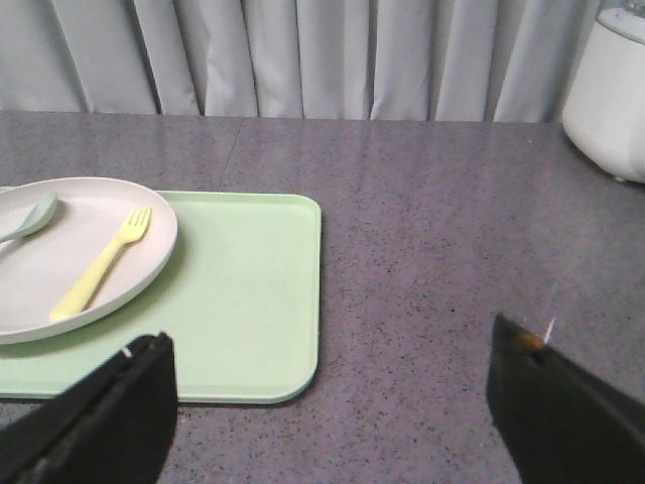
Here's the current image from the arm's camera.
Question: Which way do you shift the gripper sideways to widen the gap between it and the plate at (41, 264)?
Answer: right

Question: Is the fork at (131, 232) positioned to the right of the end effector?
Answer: Nope.

